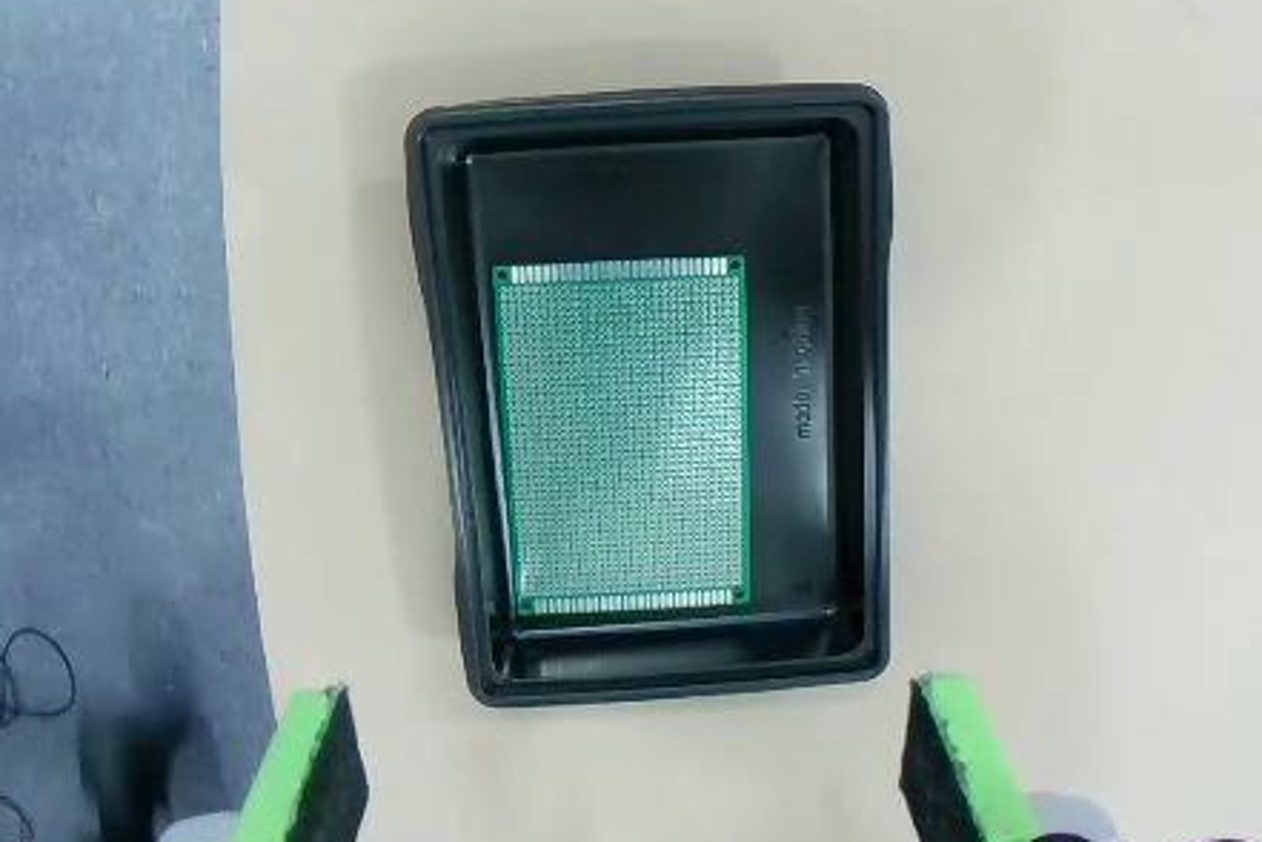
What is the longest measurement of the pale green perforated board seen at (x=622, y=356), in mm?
Approximately 117 mm.
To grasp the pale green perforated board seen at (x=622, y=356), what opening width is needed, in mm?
Approximately 78 mm.
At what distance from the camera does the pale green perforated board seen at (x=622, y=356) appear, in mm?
Roughly 325 mm from the viewpoint.
